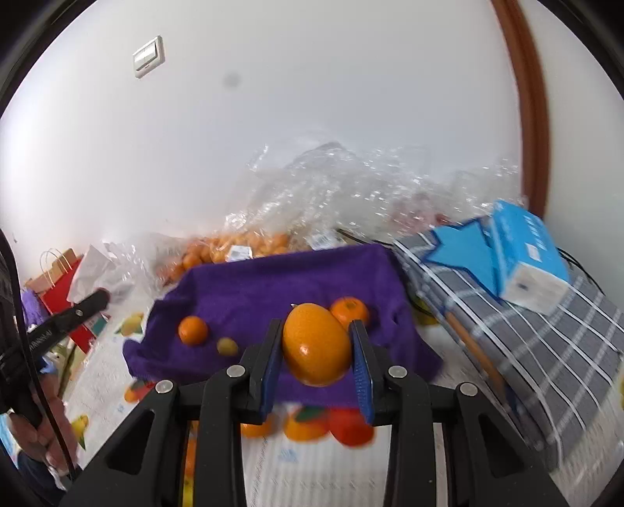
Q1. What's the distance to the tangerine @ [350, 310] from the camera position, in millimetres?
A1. 241mm.

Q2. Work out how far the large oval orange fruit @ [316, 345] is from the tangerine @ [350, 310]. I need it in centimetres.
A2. 15.2cm.

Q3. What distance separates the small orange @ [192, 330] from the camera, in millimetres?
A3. 271mm.

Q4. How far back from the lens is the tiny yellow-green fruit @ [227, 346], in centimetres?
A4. 24.9cm.

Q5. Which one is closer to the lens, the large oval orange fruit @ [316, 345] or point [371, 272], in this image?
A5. The large oval orange fruit @ [316, 345].

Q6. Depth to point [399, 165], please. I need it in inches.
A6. 15.4in.

